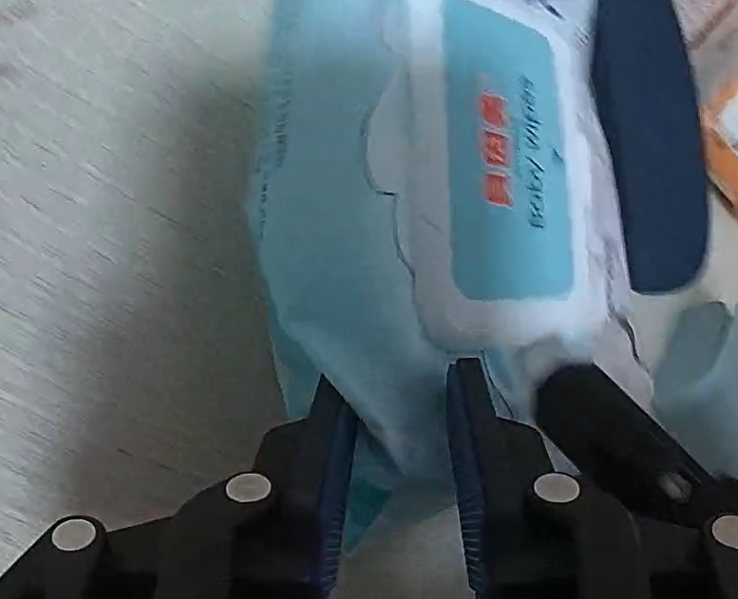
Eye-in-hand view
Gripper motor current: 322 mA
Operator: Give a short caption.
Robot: Gripper at a baby wipes pack
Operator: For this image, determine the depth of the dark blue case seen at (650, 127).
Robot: 0.218 m
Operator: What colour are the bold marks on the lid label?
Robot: Red
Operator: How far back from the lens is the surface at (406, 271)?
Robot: 0.110 m
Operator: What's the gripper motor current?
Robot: The gripper motor current is 322 mA.
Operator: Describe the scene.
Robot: Black gripper fingers reach toward a light blue pack of wipes with a white-rimmed lid. It sits on a pale, streaked surface. A dark navy object with a rounded end is beside it, and something orange shows at the right edge.
